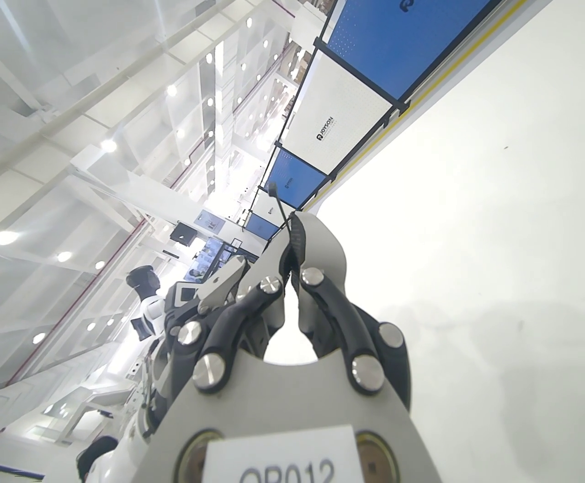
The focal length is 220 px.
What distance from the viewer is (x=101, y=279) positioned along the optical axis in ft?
16.60

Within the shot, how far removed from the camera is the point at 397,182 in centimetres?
36.7

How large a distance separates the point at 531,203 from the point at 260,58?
324.32 inches

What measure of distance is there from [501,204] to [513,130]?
0.302ft

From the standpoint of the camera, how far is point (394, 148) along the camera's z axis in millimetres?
441

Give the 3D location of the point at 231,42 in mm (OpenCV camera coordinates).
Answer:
(-1730, -4964, 5438)

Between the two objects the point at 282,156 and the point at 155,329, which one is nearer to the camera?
the point at 155,329

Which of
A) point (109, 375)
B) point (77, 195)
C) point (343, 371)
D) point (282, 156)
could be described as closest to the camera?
point (343, 371)

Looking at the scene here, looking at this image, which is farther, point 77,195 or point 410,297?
point 77,195

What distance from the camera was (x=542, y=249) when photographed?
149mm

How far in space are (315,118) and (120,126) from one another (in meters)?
4.09

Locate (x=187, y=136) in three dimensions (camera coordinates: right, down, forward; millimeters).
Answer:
(-3094, -2657, 5848)

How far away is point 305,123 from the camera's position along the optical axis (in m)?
2.63

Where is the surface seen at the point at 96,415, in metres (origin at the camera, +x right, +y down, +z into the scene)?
(-4.238, 3.905, 4.219)

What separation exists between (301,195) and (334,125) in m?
1.51

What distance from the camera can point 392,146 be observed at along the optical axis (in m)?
0.46

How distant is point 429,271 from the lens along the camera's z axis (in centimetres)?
22.4

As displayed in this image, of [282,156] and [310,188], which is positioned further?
[310,188]

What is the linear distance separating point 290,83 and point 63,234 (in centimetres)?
703.9

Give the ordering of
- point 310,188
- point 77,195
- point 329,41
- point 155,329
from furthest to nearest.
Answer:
1. point 77,195
2. point 310,188
3. point 329,41
4. point 155,329

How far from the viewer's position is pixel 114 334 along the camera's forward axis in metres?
5.74

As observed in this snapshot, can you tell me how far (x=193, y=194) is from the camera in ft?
20.93

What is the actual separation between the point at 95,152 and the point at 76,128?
1.721 ft
